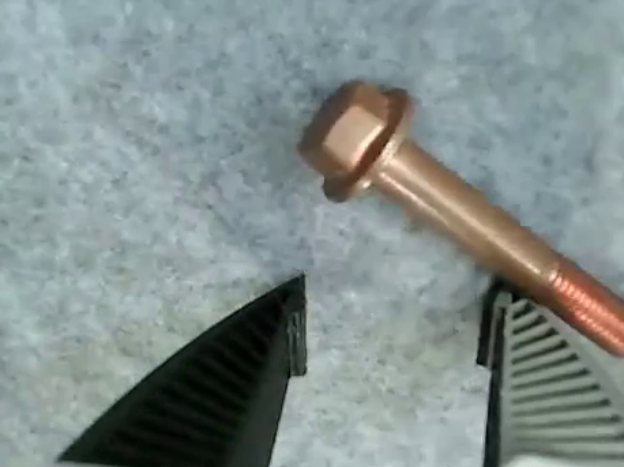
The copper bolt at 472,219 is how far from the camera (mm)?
110 mm

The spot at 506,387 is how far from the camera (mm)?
93 mm

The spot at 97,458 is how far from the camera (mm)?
84 mm

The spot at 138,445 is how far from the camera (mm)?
87 mm

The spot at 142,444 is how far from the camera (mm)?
88 mm

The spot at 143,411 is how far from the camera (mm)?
93 mm

